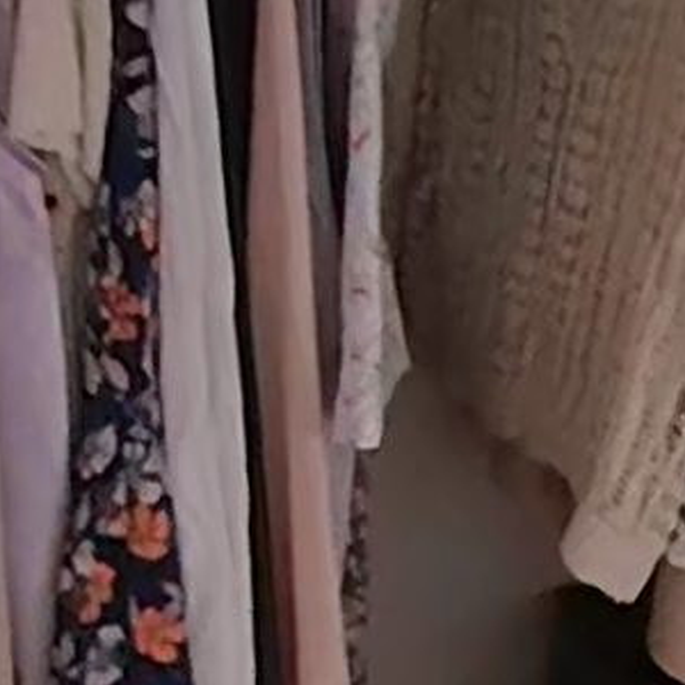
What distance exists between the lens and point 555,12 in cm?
100.3

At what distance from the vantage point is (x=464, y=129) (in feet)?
3.786

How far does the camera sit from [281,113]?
0.737m

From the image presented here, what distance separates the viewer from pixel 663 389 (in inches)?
34.42

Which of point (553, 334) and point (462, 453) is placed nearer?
point (553, 334)

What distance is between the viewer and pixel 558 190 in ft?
3.287

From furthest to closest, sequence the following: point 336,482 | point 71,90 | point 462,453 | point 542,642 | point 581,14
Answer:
point 542,642 → point 462,453 → point 581,14 → point 336,482 → point 71,90

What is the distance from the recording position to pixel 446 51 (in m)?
1.176

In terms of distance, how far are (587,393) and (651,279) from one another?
13.1 centimetres

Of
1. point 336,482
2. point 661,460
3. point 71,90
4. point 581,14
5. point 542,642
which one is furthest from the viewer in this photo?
point 542,642

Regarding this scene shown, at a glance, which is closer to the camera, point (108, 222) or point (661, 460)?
point (108, 222)

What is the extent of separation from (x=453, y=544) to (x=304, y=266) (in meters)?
0.613

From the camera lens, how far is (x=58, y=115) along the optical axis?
0.709 m

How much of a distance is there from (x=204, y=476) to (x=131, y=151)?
173mm

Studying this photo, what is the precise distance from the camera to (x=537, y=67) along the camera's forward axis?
3.380 ft

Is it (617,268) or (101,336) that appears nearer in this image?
(101,336)

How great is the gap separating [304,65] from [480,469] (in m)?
0.618

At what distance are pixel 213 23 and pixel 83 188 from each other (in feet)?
0.362

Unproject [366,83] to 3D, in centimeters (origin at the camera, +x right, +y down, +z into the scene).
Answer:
(1.2, -12.8, 72.2)

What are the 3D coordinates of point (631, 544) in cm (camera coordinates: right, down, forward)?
(17.5, 12.2, 90.6)

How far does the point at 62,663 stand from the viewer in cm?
76.5

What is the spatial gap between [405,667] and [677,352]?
22.81 inches

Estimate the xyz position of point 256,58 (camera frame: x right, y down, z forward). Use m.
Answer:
(-0.043, -0.142, 0.729)
